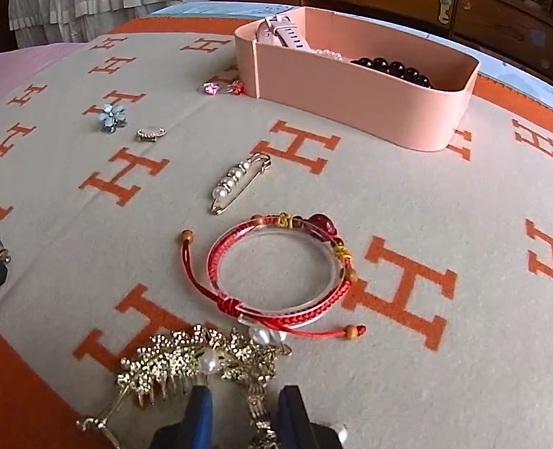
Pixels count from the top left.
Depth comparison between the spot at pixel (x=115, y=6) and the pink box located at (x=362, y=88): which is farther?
the spot at pixel (x=115, y=6)
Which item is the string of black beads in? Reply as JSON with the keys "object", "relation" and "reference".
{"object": "string of black beads", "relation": "in", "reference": "pink box"}
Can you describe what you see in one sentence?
Several pieces of jewelry, including a red cord bracelet, a pin with pearl-like beads and a gold-colored ornament, lie on a grey cloth with an orange H pattern, with an open pink box behind them.
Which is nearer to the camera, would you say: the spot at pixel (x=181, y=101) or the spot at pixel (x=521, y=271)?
the spot at pixel (x=521, y=271)
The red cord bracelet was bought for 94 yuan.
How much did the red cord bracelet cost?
The red cord bracelet cost 94 yuan.
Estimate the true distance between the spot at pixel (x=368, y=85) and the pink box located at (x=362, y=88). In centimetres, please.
0.5 centimeters
